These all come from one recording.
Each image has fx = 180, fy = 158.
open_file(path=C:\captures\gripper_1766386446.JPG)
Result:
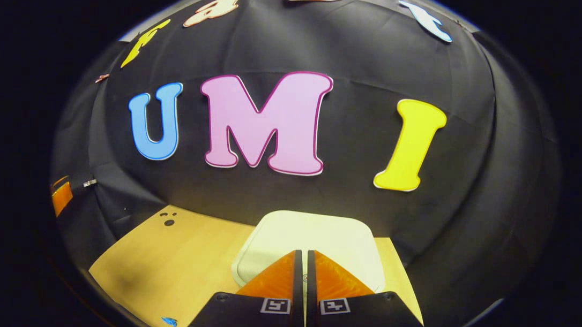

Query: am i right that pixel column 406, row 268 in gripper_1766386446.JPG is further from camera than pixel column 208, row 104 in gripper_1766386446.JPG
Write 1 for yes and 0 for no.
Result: 1
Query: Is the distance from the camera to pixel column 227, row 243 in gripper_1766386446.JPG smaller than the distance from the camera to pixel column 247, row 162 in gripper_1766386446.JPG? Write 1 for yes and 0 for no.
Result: 0
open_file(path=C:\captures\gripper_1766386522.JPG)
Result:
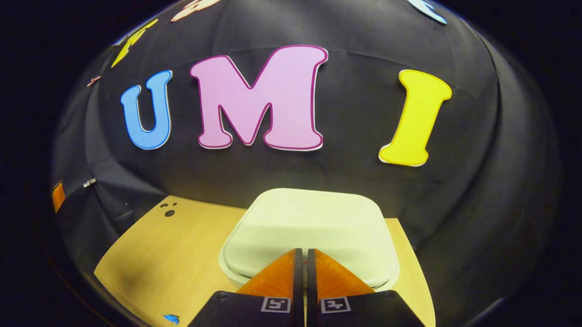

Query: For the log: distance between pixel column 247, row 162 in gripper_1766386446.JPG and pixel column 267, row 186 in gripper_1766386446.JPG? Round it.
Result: 0.10 m
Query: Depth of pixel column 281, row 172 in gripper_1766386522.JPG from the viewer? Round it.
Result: 0.50 m
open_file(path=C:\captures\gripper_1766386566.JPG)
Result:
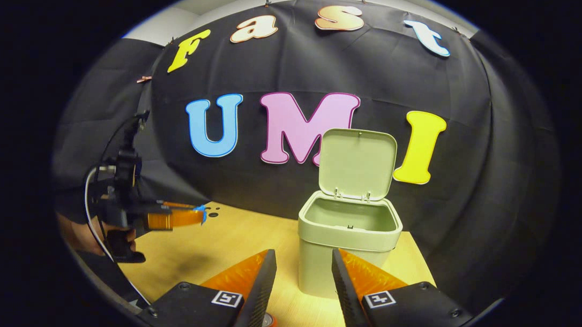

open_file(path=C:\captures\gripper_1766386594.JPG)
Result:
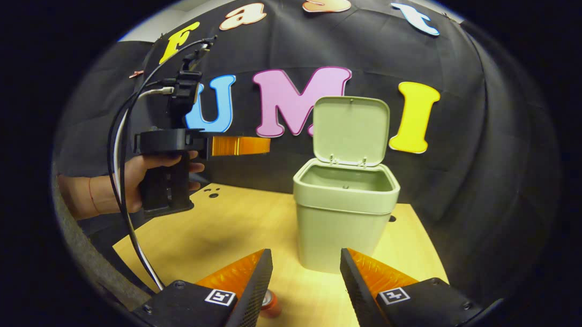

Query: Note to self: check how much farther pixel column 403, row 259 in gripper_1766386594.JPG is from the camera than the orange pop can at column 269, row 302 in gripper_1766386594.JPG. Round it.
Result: 0.14 m
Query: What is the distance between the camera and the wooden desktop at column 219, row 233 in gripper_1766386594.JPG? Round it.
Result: 0.55 m
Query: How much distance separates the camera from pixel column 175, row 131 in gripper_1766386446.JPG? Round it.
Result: 0.46 m
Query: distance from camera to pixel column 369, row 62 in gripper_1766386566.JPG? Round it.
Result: 0.44 m
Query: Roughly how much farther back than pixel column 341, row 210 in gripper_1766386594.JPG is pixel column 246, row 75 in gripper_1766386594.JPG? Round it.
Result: 0.29 m
